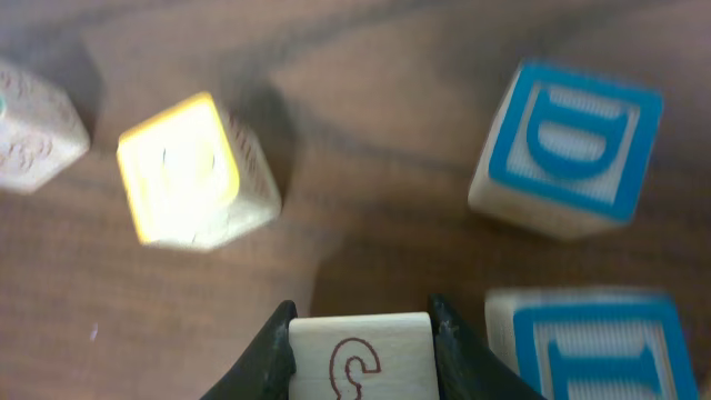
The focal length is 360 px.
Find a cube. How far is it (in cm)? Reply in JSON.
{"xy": [559, 177], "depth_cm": 7.5}
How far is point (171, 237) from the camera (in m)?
0.090
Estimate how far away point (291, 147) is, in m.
0.120
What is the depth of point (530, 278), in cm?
10.0
